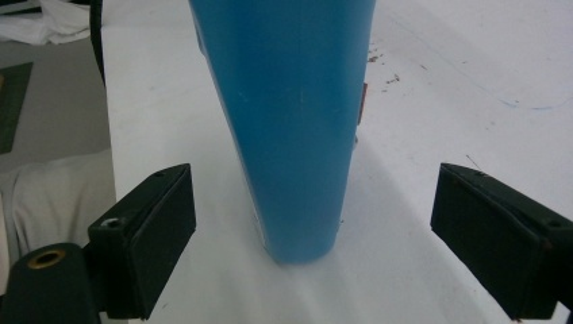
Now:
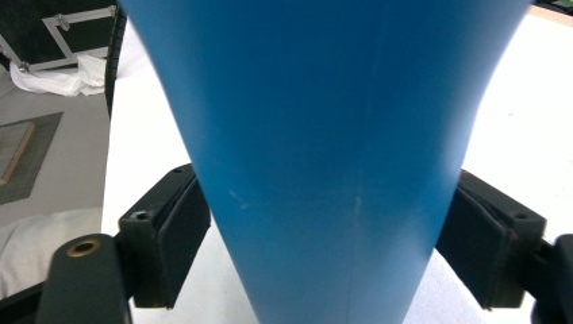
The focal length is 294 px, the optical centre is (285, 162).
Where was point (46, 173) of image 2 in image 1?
[25, 127]
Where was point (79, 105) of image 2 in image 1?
[50, 55]
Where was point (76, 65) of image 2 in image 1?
[39, 9]
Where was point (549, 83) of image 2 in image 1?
[504, 33]
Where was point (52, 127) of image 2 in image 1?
[23, 79]
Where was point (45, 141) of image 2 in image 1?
[18, 93]
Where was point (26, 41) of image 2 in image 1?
out of view
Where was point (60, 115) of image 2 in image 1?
[30, 66]
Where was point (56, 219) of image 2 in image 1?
[56, 165]
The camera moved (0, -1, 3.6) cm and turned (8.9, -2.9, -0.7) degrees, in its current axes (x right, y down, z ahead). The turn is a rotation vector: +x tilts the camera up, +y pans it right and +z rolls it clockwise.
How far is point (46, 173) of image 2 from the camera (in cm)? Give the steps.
Same point in image 1: (25, 127)
Lens distortion: small
Without the rotation = (25, 127) rotated by (-8.9, 2.9, 0.7) degrees = (52, 170)
Parallax in x = 52 - 46 = 6 px, too small to triangulate
Depth ~ 118.7 cm
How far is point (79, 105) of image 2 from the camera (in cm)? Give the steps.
Same point in image 1: (50, 55)
Lens distortion: small
Without the rotation = (50, 55) rotated by (-8.9, 2.9, 0.7) degrees = (83, 105)
Parallax in x = 83 - 79 = 4 px, too small to triangulate
Depth ~ 152.4 cm
